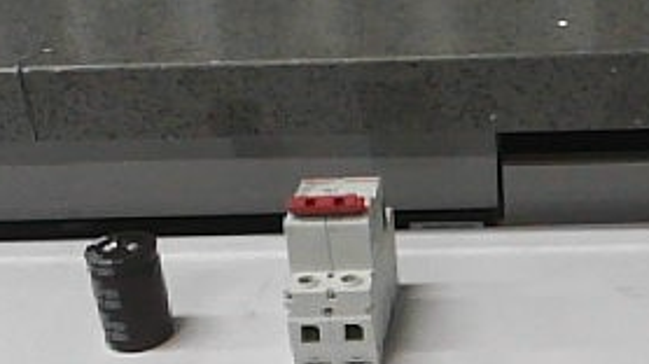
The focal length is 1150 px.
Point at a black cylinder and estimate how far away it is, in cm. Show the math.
Location: (122, 260)
Edge pixels: (117, 233), (143, 349)
Span in the image = √((143 − 117)² + (349 − 233)²) = 119 px
Actual span ≈ 5.2 cm
Depth = focal length × actual span ÷ span in the image = 1150 × 5.2 ÷ 119 = 50.3 cm
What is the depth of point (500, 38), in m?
0.564
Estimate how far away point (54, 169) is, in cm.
59.1
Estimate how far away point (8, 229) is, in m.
0.613
